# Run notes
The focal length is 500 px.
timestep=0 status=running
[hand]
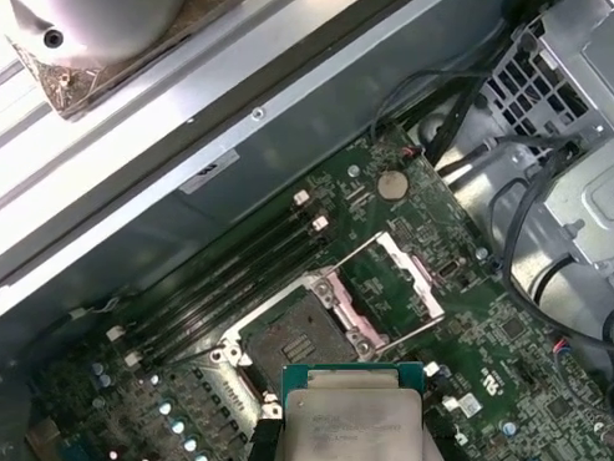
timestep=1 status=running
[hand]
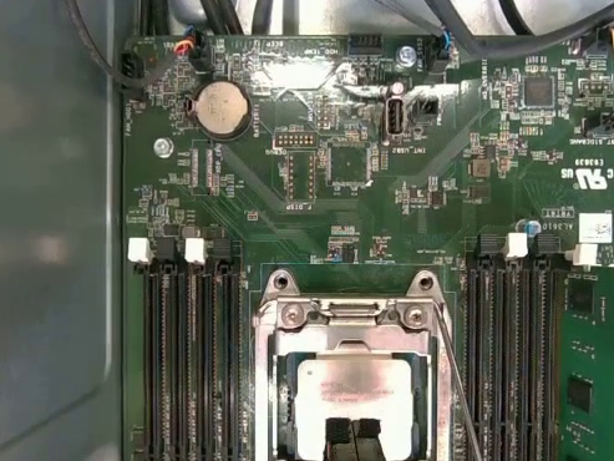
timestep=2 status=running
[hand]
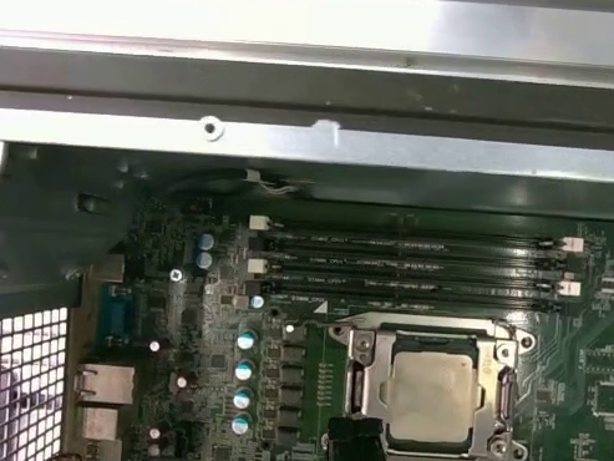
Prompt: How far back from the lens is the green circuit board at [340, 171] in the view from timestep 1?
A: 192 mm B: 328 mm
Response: A

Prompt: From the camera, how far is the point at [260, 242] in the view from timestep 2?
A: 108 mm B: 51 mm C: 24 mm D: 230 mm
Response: D

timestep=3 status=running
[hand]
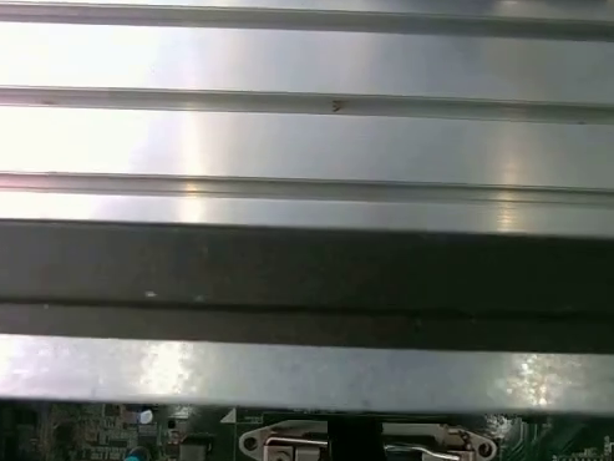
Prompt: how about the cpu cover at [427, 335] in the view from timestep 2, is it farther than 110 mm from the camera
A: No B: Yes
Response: B

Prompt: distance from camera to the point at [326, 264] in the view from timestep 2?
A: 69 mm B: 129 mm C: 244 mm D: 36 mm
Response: C

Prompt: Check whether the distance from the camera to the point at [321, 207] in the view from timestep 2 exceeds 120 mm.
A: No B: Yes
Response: B

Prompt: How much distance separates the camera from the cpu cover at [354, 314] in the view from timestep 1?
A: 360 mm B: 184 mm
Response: B

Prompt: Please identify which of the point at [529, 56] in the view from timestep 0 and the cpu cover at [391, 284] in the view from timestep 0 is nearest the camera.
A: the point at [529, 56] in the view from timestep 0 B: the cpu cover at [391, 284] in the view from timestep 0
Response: A

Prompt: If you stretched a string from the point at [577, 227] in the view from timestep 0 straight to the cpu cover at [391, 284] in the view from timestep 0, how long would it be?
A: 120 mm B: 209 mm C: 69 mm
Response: A

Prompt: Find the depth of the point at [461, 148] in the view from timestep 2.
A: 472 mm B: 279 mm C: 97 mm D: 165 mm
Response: C

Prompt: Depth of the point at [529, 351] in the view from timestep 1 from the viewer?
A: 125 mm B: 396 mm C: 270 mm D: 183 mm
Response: D

